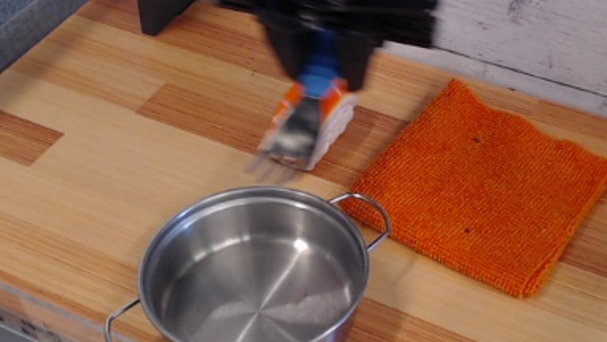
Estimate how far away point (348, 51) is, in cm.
42.8
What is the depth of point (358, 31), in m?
0.414
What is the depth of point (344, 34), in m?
0.417
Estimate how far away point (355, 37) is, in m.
0.416
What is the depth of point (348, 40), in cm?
42.0
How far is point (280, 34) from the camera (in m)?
0.429
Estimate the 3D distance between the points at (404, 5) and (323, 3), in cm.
3.4
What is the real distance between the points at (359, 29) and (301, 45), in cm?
5.0
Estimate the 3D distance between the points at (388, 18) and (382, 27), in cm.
0.5
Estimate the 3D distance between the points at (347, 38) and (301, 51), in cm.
4.5
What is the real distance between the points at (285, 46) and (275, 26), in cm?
1.5
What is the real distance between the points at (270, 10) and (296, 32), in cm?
2.4
